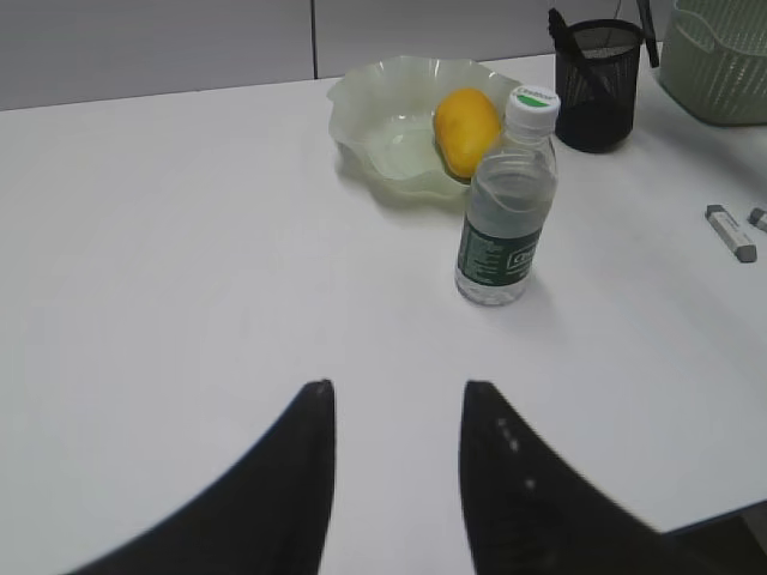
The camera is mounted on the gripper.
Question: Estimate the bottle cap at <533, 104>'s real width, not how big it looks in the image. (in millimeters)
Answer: 31

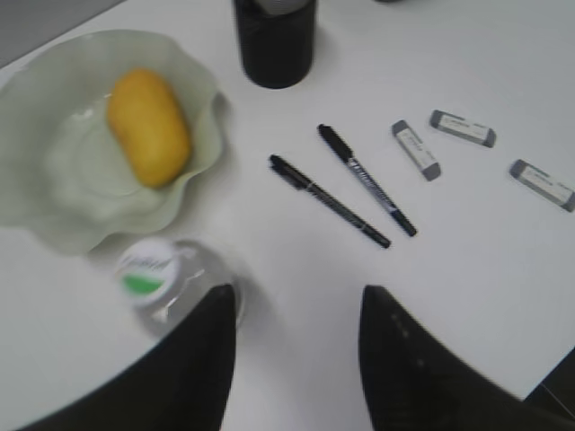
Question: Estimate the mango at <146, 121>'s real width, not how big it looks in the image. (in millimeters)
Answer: 61

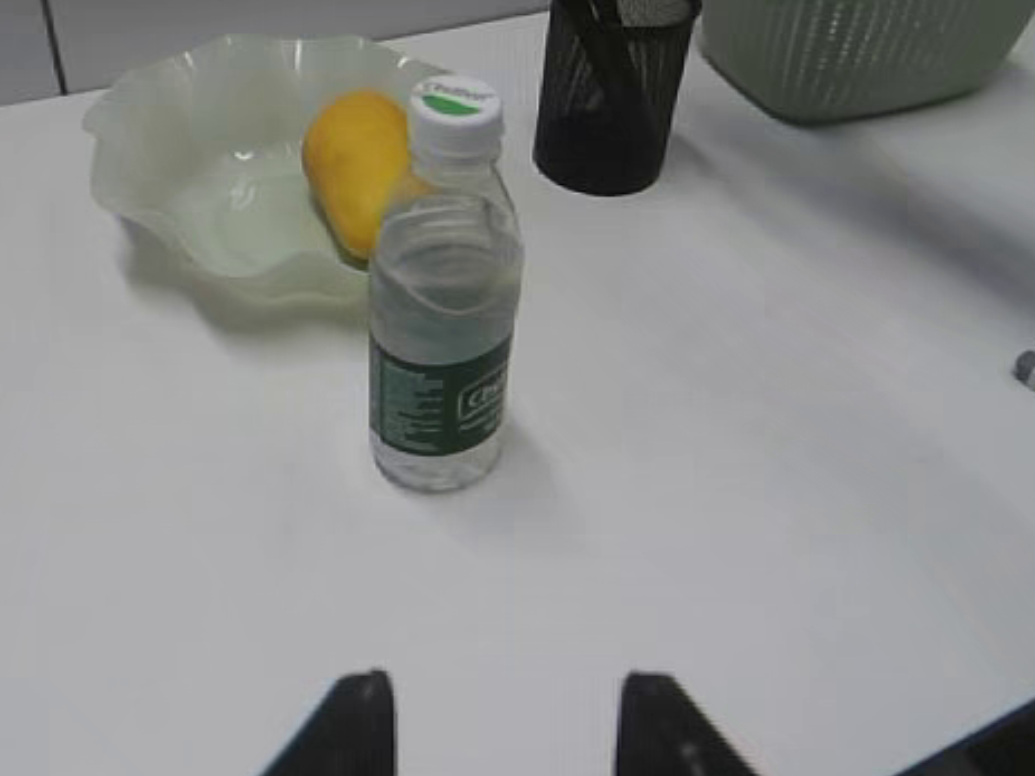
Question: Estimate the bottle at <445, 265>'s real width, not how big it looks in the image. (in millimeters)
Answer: 53

